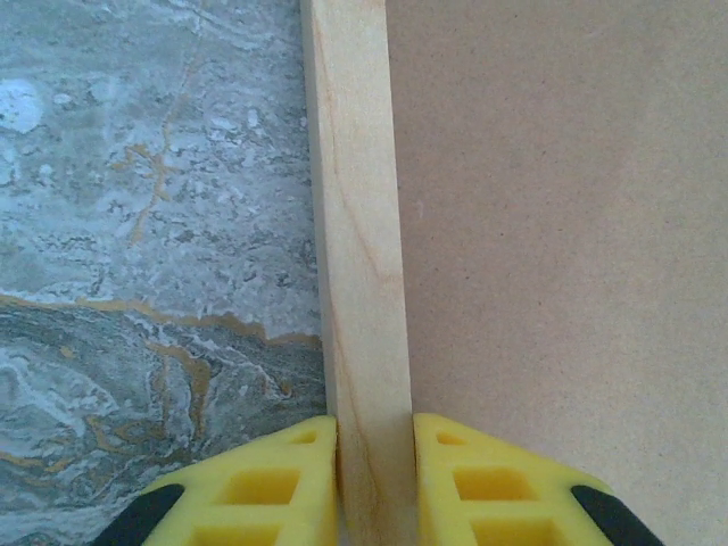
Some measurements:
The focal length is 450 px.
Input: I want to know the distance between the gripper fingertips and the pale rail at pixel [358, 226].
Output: roughly 45 millimeters
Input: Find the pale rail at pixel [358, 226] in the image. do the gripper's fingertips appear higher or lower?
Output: lower
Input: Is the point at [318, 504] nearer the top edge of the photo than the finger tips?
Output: no
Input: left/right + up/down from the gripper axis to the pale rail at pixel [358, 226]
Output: left by 3 millimeters, up by 43 millimeters
